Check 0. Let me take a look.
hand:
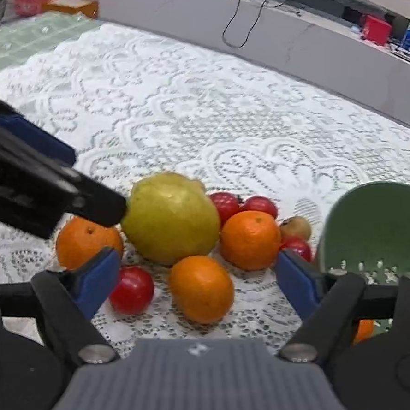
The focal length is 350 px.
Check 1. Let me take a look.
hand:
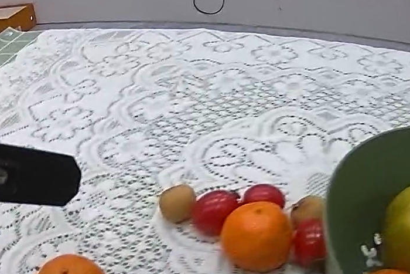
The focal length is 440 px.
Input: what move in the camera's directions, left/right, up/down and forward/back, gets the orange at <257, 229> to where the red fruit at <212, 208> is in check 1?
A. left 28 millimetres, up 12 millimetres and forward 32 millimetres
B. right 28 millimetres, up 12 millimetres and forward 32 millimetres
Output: A.
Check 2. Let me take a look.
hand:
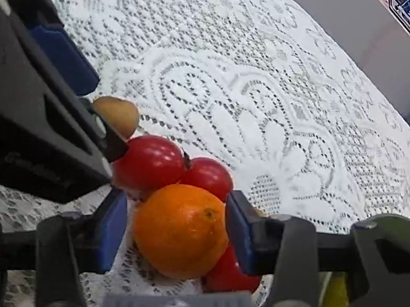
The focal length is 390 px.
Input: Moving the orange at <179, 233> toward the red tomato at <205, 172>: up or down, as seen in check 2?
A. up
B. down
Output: A.
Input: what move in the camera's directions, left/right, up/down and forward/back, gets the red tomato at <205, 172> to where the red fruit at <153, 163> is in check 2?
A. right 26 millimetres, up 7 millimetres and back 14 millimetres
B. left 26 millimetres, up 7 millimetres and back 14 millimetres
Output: B.
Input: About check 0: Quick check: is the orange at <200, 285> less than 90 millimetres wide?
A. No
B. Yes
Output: B.
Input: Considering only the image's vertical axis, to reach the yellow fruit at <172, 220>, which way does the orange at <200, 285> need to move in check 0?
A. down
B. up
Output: B.
